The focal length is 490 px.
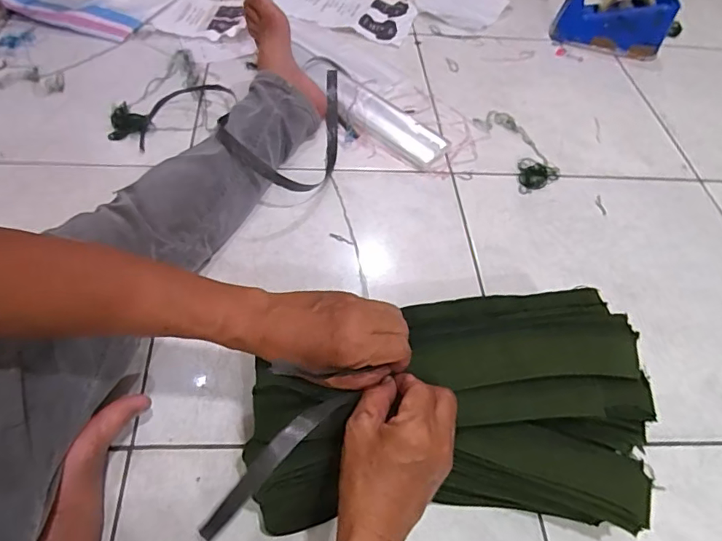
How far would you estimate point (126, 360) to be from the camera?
470mm

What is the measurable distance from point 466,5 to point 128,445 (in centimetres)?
102.7

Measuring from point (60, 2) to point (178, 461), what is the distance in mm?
932

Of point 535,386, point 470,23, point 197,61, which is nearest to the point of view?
point 535,386

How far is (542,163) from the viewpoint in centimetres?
78.3

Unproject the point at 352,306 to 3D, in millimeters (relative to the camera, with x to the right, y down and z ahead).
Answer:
(-8, 28, 384)

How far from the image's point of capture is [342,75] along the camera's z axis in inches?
31.92

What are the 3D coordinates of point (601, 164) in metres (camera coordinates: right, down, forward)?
(0.379, -0.171, 0.809)

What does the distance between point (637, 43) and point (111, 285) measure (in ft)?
3.50

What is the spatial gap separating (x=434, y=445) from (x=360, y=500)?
0.210 ft

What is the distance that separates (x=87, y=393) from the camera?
1.345 ft

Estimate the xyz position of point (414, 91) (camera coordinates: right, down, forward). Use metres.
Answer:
(0.092, -0.318, 0.859)

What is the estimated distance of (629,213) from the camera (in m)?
0.75

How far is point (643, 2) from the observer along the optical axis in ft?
3.19

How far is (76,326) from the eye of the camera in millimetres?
326

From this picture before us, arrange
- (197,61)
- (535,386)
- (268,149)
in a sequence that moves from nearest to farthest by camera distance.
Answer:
(535,386) → (268,149) → (197,61)

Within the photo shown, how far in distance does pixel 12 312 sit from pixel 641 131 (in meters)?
0.94

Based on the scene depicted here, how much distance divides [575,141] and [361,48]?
0.42 meters

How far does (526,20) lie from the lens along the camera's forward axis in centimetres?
104.4

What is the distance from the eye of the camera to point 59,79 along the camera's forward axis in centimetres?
77.9

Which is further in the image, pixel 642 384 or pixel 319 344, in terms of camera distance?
pixel 642 384

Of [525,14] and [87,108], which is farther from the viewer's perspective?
[525,14]

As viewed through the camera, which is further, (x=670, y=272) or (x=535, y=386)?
(x=670, y=272)
